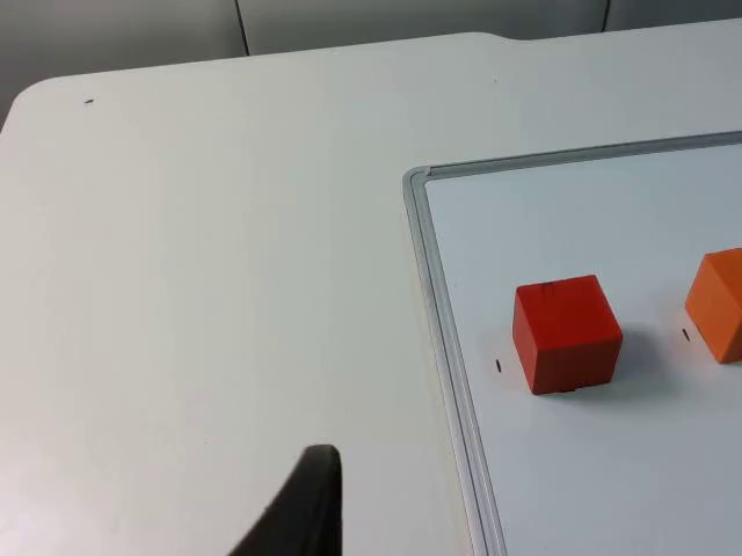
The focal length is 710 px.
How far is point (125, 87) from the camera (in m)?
0.719
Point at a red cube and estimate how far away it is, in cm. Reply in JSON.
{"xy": [567, 334], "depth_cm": 41.0}
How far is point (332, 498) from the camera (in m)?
0.093
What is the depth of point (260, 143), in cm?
64.6
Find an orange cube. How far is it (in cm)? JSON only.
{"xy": [719, 304], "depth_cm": 44.2}
